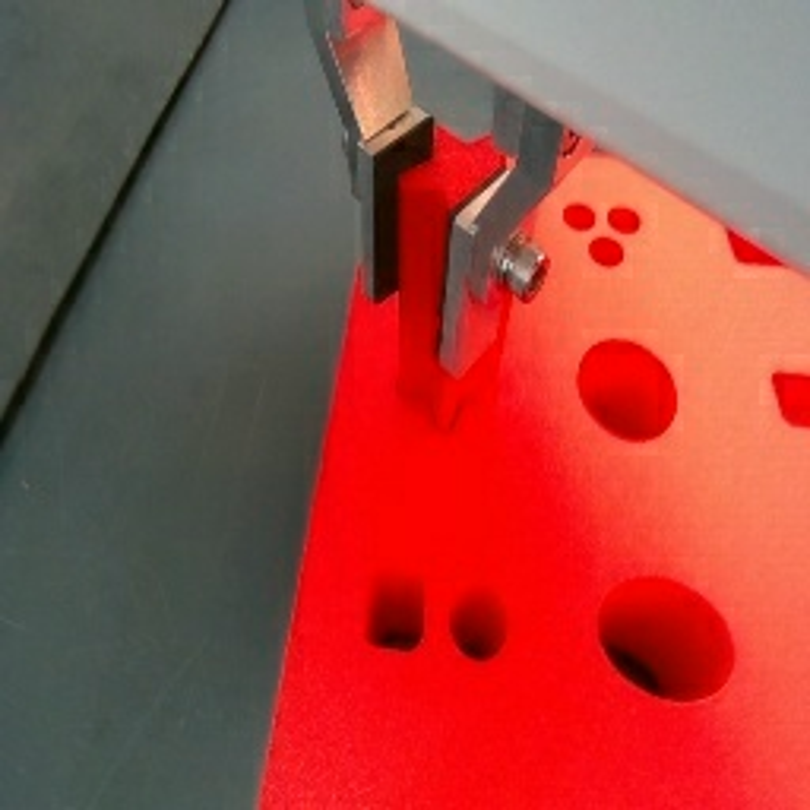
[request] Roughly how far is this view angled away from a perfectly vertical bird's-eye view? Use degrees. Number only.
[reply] 37
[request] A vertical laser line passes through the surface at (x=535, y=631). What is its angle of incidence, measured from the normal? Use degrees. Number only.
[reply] 0
